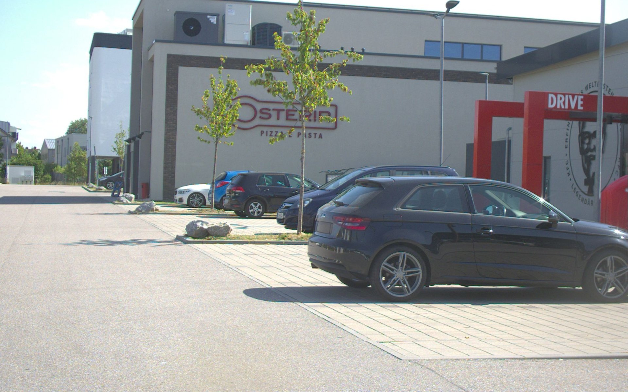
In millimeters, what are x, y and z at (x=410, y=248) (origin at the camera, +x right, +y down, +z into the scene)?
(1115, 637, 12703)

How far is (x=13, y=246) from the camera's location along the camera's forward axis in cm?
2183

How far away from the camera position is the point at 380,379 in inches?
312

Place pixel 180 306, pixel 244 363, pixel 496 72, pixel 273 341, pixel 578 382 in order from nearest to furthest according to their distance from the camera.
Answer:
pixel 578 382 → pixel 244 363 → pixel 273 341 → pixel 180 306 → pixel 496 72

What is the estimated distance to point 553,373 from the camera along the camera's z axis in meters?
8.42

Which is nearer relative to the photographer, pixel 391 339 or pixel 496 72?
pixel 391 339

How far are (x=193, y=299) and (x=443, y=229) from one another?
9.69 feet

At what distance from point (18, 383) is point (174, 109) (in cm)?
4116

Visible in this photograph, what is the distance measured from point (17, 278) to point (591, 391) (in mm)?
9715

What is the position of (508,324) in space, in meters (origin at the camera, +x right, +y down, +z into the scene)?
(1.96, 1.32, 11.17)

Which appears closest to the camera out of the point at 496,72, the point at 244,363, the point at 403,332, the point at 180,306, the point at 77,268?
the point at 244,363

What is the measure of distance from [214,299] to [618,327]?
4490mm

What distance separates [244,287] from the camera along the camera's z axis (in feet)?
46.3

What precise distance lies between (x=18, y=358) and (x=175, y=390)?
1820 mm

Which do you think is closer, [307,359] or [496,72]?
[307,359]

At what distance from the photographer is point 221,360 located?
8.75 metres

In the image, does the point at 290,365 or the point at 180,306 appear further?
the point at 180,306

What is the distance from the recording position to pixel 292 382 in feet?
25.8

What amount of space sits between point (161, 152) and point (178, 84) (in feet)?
14.9

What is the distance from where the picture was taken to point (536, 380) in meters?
8.17

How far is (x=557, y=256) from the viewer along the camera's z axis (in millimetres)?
12752

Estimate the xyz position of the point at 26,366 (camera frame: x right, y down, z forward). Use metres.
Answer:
(-2.16, 1.31, 8.49)

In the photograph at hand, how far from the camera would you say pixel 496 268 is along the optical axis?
499 inches
